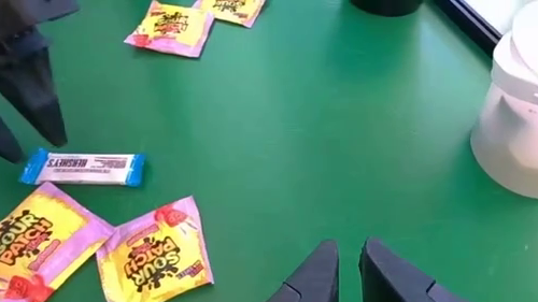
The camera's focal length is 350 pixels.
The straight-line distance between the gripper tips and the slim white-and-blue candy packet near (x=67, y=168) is 29.4 cm.
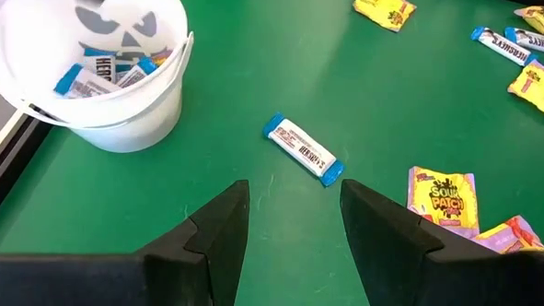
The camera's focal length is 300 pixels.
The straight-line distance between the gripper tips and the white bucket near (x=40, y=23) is 28.3 cm.
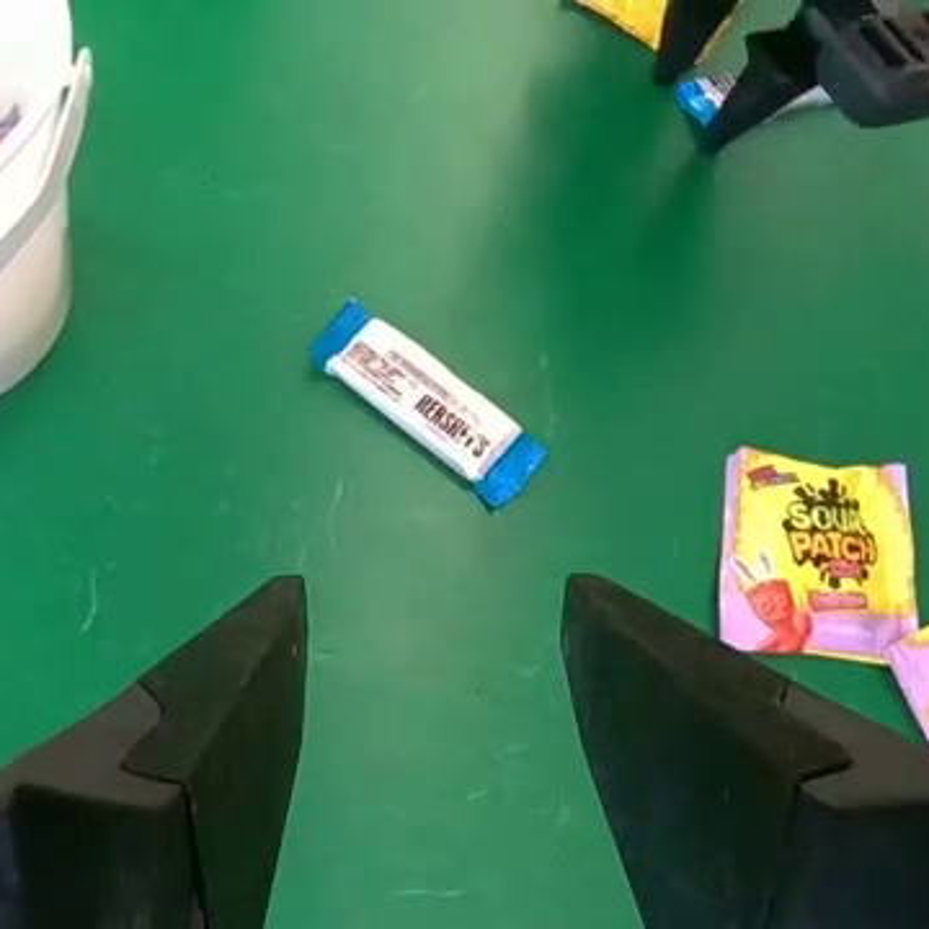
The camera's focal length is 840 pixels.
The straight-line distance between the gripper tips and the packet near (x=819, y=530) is 25.7 cm.
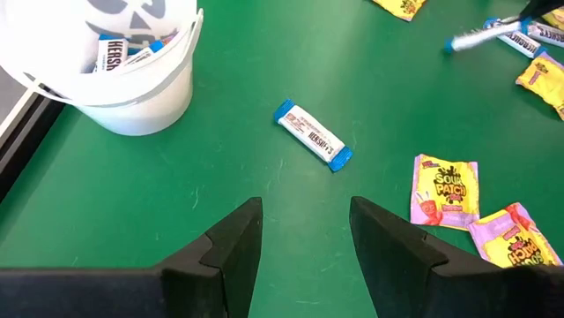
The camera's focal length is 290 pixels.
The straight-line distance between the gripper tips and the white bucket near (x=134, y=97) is 17.2 cm.
